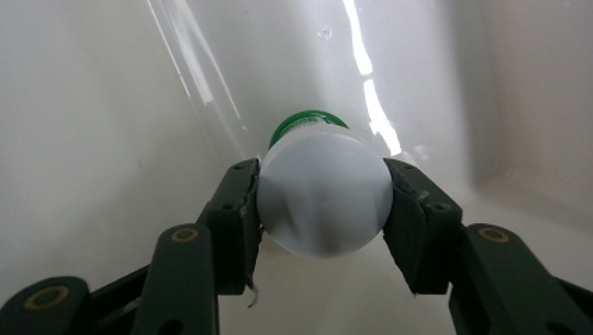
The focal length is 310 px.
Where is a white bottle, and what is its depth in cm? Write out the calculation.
Pixel: (322, 173)
Edges: (274, 238), (362, 142)
Span in the image = √((362 − 274)² + (238 − 142)²) = 130 px
True span ≈ 3.7 cm
Depth = focal length × true span / span in the image = 310 × 3.7 / 130 = 8.8 cm
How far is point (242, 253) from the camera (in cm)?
7.4
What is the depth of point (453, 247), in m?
0.072
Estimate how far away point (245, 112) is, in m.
0.156
